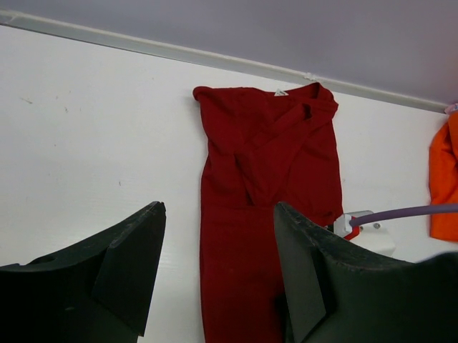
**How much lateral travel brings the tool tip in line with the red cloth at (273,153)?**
Right 7.4 cm

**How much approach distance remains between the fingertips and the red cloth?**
23.1 cm

